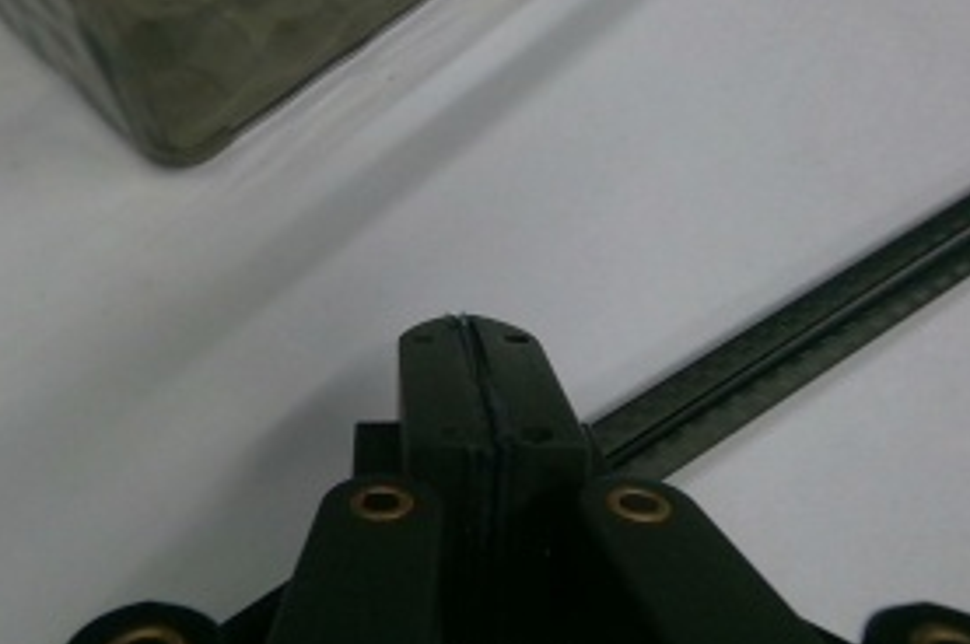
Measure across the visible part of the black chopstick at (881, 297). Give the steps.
Real size ≈ 1.3 cm
Opposite edges: (857, 259), (898, 324)
Size in pixels = √((898 - 857)² + (324 - 259)²) = 77 px
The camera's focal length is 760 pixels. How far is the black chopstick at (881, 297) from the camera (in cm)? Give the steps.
Distance from the camera = focal length · real size / size in pixels = 760 · 1.3 / 77 = 12.8 cm
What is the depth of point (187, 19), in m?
0.12
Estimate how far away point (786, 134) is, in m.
0.15
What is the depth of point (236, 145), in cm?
14.4
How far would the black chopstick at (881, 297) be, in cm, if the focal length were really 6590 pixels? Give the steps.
Distance from the camera = focal length · real size / size in pixels = 6590 · 1.3 / 77 = 111.3 cm
